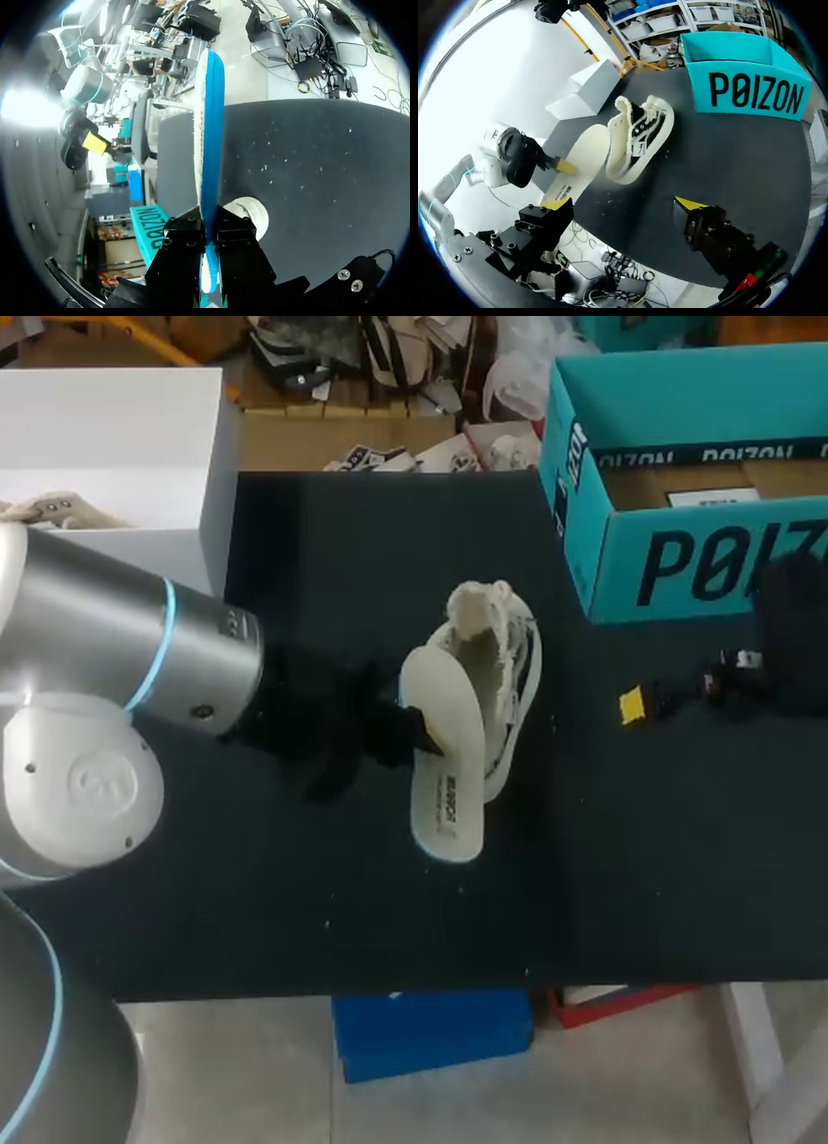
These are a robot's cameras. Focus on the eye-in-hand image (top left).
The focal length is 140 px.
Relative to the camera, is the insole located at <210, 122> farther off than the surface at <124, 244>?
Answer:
no
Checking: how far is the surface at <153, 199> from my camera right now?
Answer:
about 134.7 cm
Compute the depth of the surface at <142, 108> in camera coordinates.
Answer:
about 115.5 cm
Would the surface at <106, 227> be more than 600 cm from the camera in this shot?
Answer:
no
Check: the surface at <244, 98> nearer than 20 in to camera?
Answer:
no
